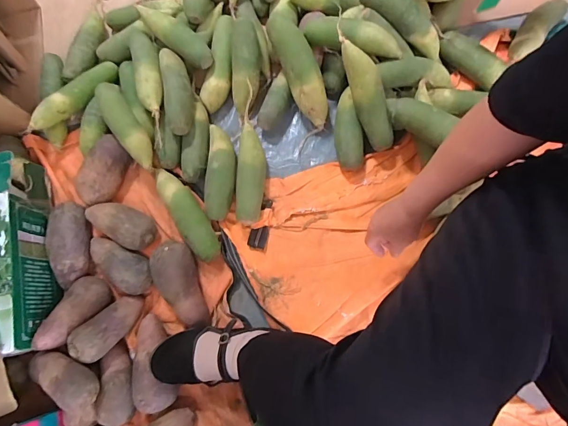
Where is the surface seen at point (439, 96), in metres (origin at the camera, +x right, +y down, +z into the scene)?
(0.313, -0.235, 0.741)

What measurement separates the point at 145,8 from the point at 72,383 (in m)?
0.745

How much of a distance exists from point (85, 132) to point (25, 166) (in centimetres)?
13.3

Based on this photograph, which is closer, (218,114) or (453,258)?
(453,258)

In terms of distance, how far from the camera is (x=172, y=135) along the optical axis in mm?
738

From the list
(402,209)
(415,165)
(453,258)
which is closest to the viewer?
(453,258)

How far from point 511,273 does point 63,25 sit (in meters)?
1.166

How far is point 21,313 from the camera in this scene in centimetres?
60.5

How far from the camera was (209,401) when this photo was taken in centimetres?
64.7

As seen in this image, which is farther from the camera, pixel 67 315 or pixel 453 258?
pixel 67 315

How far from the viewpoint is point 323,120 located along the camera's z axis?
75.8cm

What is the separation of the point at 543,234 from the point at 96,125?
798mm

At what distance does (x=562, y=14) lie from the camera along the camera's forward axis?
78.6 centimetres

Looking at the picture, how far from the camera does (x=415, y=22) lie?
0.724 meters

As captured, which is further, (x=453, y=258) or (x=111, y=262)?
(x=111, y=262)

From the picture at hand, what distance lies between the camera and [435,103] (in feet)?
2.421

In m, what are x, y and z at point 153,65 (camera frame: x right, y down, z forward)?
(-0.272, -0.307, 0.751)

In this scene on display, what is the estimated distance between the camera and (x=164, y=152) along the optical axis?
0.740 meters

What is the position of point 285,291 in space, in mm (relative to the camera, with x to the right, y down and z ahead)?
(3, 152, 700)

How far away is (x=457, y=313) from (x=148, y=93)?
66.9 centimetres

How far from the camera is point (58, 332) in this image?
0.612 meters

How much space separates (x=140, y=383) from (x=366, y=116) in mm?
624

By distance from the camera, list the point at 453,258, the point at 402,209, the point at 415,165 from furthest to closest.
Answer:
the point at 415,165 → the point at 402,209 → the point at 453,258
